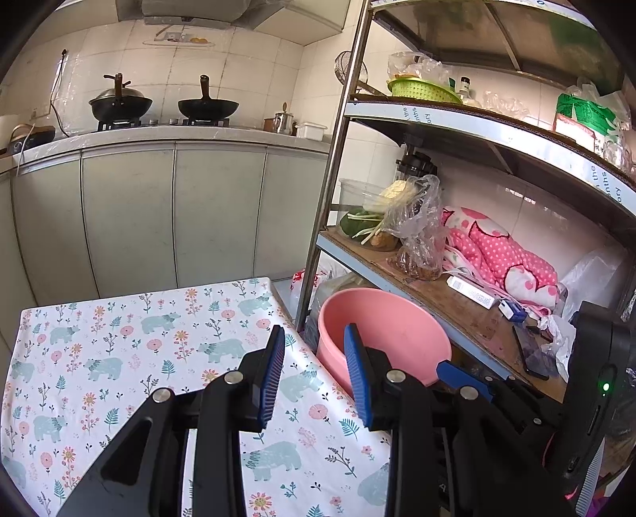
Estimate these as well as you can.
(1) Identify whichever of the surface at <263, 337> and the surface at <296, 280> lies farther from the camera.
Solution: The surface at <296, 280>.
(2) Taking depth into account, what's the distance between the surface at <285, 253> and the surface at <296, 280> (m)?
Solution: 0.247m.
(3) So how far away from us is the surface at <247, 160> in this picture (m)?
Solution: 0.934m.
